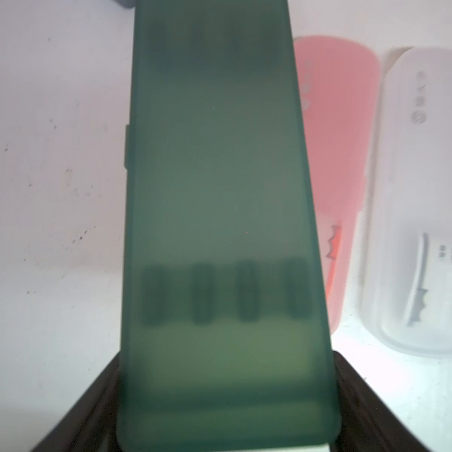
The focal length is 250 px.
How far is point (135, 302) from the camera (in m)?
0.088
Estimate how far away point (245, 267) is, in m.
0.088
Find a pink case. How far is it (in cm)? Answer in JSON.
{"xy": [339, 68], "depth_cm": 21.2}
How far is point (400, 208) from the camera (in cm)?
20.1
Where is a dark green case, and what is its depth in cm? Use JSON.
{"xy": [233, 289], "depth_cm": 8.7}
